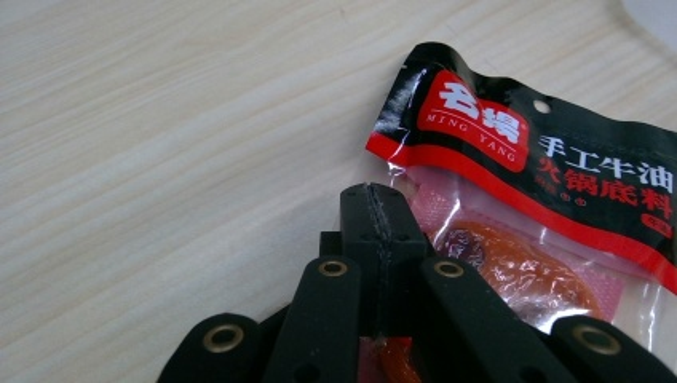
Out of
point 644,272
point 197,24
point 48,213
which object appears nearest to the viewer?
point 644,272

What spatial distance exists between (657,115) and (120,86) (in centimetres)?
23.6

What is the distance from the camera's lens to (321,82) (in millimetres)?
158

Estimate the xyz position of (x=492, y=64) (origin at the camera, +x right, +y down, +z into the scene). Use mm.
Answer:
(69, -57, 155)

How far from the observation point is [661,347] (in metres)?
0.10

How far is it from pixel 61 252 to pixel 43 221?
0.02 metres

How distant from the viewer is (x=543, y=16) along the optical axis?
16.4cm

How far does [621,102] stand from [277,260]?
0.513 ft

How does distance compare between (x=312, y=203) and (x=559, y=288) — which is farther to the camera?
(x=312, y=203)

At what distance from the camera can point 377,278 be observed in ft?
0.26

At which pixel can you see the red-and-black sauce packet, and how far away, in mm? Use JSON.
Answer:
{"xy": [551, 192], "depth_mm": 129}

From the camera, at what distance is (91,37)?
17.6 centimetres

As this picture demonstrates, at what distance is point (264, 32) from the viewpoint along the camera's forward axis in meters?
0.17

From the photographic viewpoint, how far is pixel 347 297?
0.06 metres

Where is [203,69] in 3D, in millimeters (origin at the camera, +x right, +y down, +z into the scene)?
(-64, -58, 164)

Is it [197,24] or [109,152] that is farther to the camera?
[197,24]

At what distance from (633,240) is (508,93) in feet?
0.23

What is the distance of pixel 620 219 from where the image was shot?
12.5 cm
